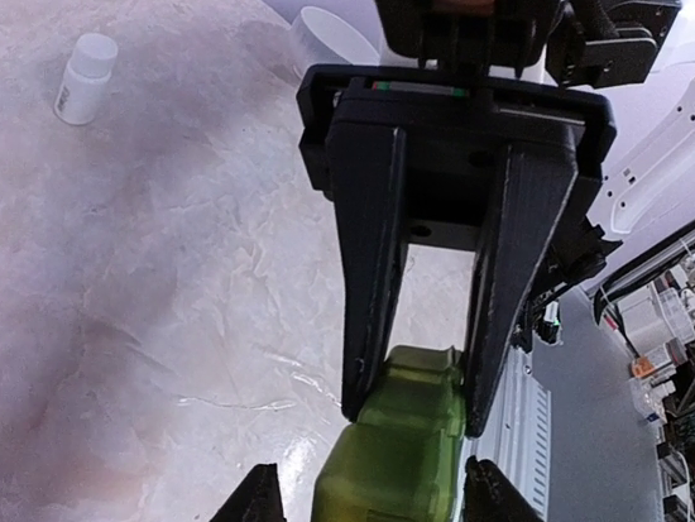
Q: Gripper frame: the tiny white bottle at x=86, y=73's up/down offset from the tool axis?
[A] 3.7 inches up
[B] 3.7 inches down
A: A
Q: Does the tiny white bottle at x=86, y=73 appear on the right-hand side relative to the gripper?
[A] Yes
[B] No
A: B
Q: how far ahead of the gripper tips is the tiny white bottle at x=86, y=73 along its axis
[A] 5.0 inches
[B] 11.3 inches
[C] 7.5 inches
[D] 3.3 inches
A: C
